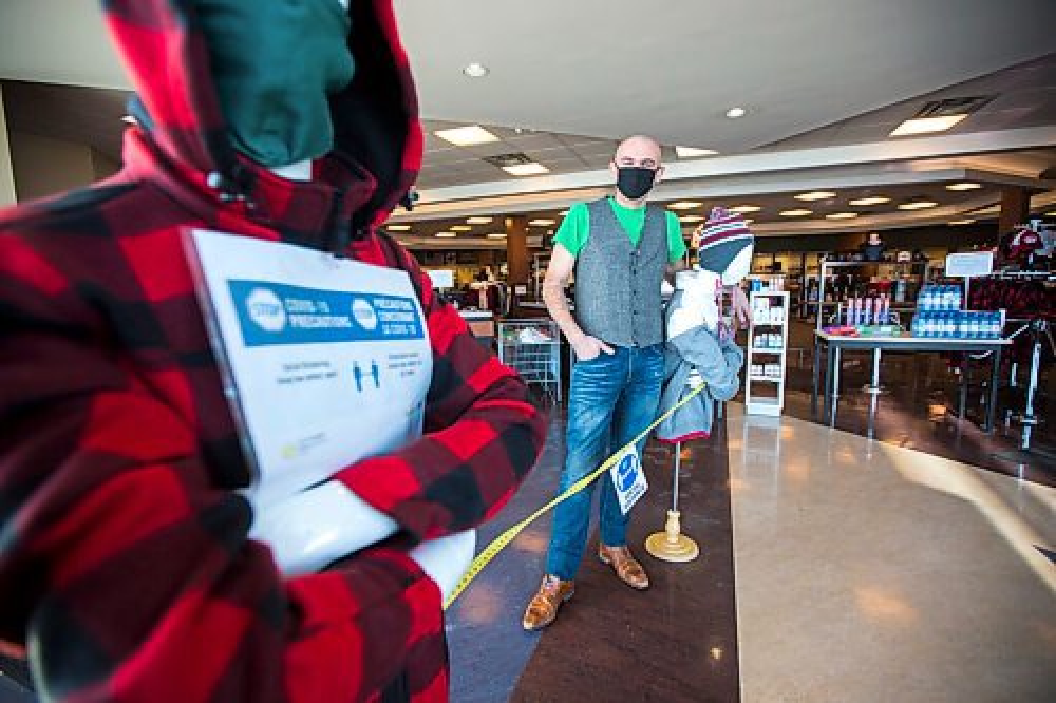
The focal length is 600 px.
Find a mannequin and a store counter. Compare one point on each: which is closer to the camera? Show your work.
Mannequin: at (704, 330), depth ≈ 199.9 cm
Store counter: at (894, 345), depth ≈ 435.3 cm
Depths: 199.9 < 435.3
Closer: mannequin
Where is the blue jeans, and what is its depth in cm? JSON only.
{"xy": [596, 438], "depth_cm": 194.8}
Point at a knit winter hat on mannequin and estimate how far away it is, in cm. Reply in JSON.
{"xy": [721, 239], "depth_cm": 199.9}
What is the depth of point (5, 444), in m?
0.586
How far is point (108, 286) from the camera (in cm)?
65.2
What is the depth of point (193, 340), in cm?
69.0
